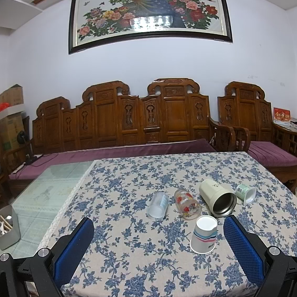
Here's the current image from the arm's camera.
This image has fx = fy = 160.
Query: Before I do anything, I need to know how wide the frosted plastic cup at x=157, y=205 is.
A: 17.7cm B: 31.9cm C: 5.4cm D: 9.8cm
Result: C
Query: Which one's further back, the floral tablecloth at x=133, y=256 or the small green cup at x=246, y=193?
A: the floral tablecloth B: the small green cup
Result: B
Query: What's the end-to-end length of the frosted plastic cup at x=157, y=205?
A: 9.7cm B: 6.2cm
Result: A
